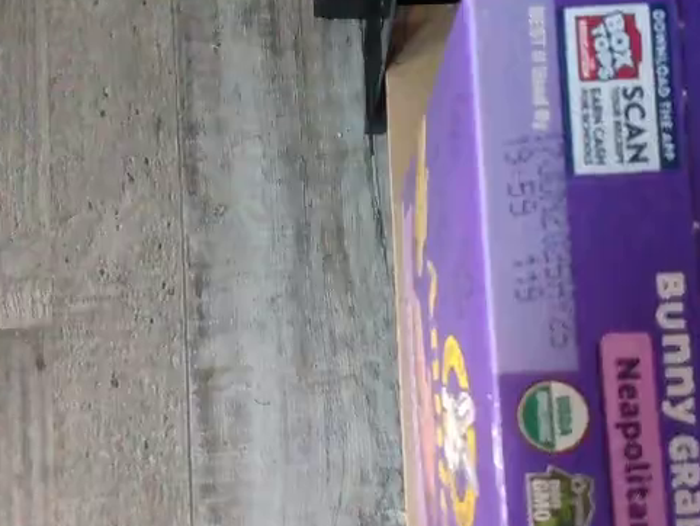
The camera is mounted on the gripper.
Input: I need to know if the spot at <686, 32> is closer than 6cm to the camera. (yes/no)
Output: no
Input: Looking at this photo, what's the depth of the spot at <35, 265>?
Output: 39.3cm
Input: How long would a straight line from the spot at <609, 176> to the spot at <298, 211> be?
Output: 28.2cm
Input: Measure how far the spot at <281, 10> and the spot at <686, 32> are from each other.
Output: 30.5cm
